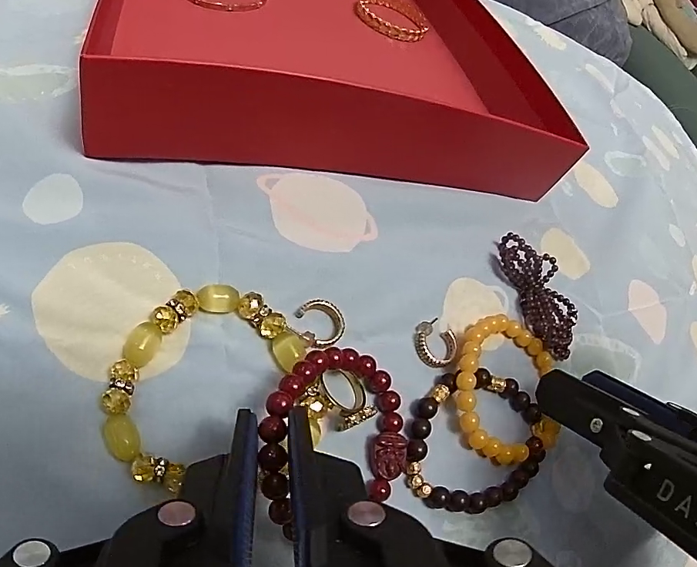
distance from camera to the surface at (578, 476), in m? Round it.
approx. 0.18 m

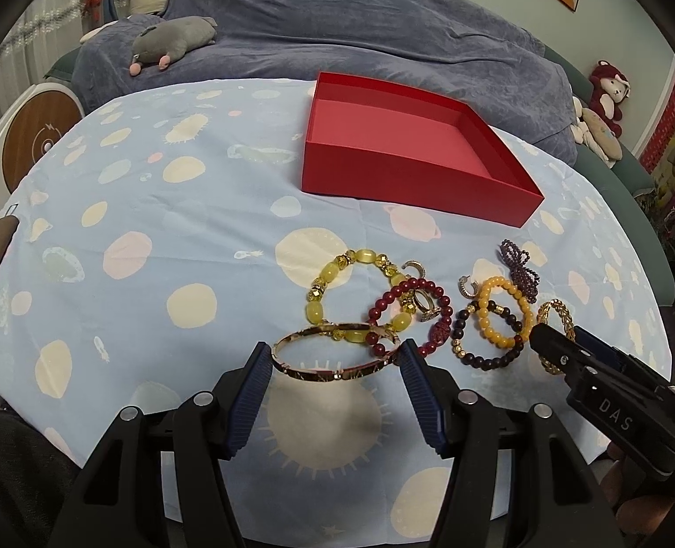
distance from camera to the surface at (313, 167), in m? Round it.
approx. 0.20 m

